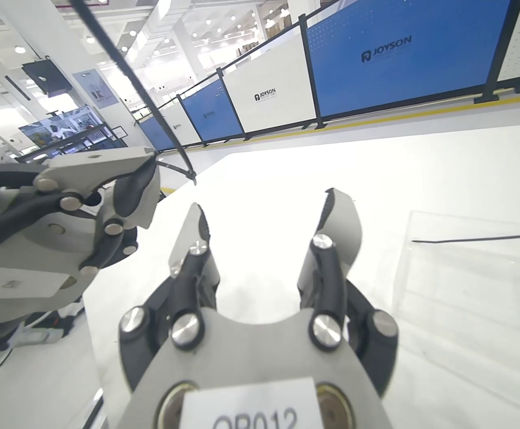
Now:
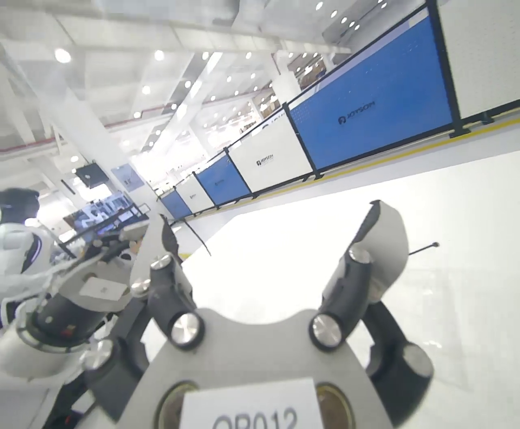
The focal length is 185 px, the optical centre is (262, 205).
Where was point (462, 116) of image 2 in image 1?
[499, 78]
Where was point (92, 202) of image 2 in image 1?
[53, 114]
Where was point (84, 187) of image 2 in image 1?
[41, 93]
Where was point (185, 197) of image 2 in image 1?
[167, 126]
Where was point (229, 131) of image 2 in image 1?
[224, 50]
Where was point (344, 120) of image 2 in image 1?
[369, 56]
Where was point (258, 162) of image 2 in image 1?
[256, 96]
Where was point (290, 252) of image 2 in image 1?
[305, 205]
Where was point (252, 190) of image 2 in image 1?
[246, 130]
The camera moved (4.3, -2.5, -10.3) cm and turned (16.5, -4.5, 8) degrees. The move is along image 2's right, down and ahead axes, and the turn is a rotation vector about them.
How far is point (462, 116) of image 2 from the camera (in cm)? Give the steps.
Match in image 1: (499, 78)
Lens distortion: too large to triangulate
Depth: about 148.0 cm
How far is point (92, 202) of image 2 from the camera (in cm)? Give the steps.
Match in image 1: (53, 114)
Lens distortion: too large to triangulate
Depth: about 382.5 cm
